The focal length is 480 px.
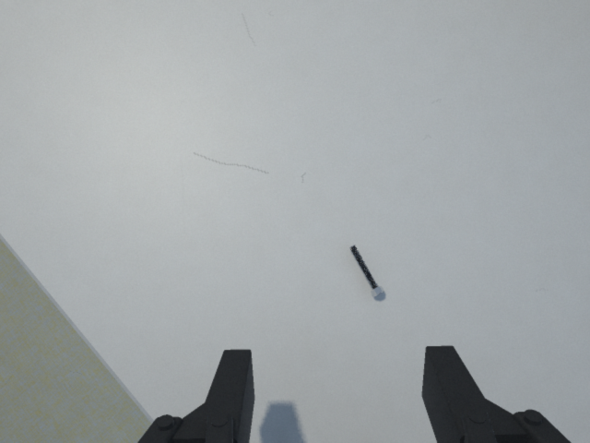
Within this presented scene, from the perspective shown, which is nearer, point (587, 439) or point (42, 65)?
point (587, 439)

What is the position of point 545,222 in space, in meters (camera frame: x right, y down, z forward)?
(0.112, 0.001, 0.215)

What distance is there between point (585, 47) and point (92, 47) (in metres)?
0.244

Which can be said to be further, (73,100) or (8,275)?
(8,275)

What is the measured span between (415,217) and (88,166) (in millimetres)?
152

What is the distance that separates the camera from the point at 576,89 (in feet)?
0.760

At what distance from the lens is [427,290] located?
0.684ft

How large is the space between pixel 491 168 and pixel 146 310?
168 mm

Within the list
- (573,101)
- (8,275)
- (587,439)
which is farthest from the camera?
(8,275)

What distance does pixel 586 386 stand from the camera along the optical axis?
0.650 feet

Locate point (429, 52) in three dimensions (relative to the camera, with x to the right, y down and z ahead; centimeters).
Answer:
(6.6, -8.3, 23.8)

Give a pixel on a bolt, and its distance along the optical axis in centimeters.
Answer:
[366, 271], 20.7 centimeters

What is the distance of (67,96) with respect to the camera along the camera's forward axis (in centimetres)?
23.4

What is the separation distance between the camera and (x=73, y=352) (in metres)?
0.798

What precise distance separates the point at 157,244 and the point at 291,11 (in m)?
0.134

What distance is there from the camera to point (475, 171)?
0.222 meters

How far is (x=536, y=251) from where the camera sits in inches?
8.36

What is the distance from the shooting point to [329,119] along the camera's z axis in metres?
0.229
